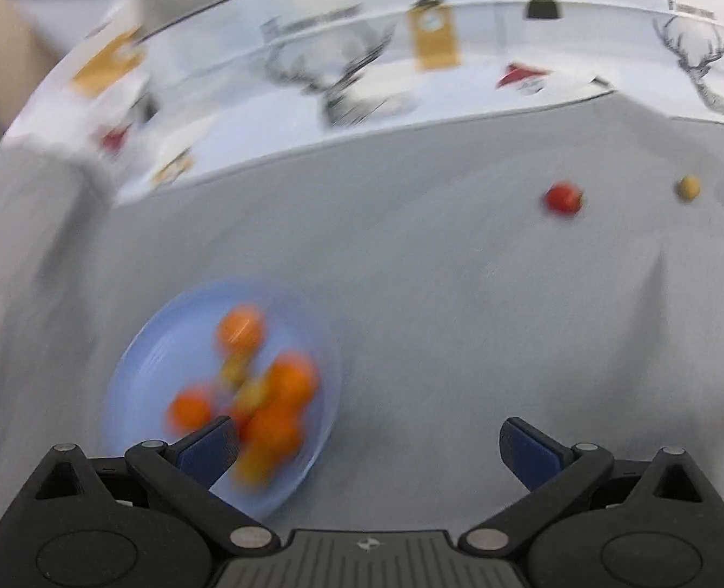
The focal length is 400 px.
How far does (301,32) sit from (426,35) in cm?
16.6

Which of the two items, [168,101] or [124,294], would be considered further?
[168,101]

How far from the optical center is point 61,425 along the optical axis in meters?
0.268

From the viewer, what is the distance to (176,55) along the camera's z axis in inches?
17.33

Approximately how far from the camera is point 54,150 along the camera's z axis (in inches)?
13.39

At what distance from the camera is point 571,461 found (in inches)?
3.47

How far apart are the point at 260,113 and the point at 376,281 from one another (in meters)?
0.329

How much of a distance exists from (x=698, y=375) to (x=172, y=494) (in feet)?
1.073

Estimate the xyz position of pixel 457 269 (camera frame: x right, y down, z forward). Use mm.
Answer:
(76, -20, 315)

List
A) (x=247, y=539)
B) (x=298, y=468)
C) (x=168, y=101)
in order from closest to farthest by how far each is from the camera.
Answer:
(x=247, y=539)
(x=298, y=468)
(x=168, y=101)

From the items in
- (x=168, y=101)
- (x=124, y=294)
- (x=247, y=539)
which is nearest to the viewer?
(x=247, y=539)

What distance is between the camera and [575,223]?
31.9 cm

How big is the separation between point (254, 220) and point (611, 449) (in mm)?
365

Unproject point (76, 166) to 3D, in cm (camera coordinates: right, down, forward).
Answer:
(-32.7, -15.2, 35.9)

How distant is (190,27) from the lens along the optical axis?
1.364 ft

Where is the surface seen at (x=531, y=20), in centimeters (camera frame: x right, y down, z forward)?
(22.8, -38.5, 42.6)

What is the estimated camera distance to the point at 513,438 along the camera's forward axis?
122mm

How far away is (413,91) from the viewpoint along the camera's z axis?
468mm

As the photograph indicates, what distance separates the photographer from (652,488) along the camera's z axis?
0.062 metres

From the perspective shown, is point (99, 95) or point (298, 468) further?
point (99, 95)

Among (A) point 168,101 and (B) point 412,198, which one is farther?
(A) point 168,101

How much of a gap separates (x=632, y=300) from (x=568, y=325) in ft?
0.214

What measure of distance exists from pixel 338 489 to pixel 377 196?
260mm
